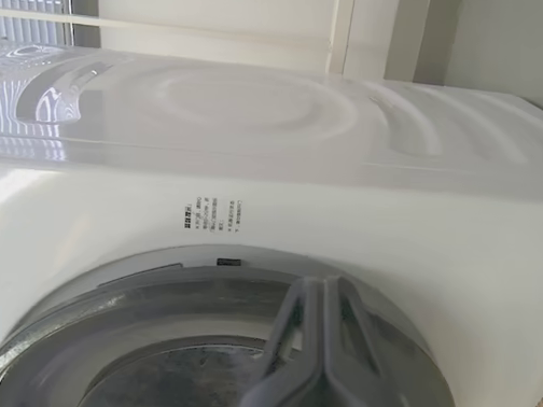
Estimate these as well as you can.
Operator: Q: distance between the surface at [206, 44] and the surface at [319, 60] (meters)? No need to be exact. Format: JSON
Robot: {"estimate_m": 0.25}
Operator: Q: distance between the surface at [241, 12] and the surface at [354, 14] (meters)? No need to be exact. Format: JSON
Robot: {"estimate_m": 0.25}
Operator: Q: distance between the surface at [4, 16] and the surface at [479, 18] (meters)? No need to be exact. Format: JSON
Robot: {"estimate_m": 0.94}
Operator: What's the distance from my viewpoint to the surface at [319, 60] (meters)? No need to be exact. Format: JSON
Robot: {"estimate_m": 1.19}
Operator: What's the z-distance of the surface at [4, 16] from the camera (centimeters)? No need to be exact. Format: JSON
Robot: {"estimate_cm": 110}
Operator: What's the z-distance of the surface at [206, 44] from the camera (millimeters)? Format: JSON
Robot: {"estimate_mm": 1172}
